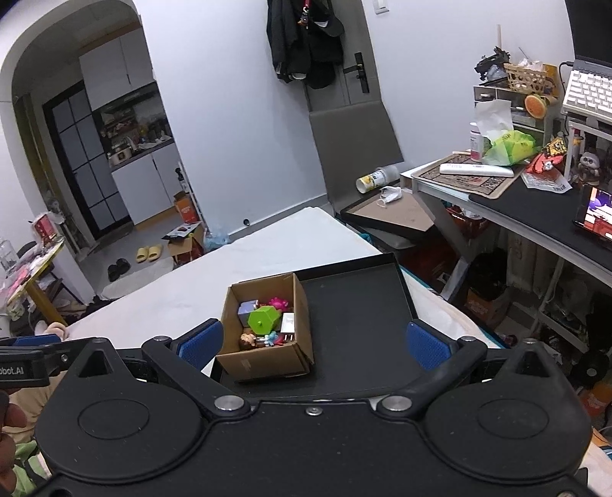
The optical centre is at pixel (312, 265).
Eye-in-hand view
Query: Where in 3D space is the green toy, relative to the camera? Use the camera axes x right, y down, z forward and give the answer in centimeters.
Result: [-9.6, 12.4, 52.3]
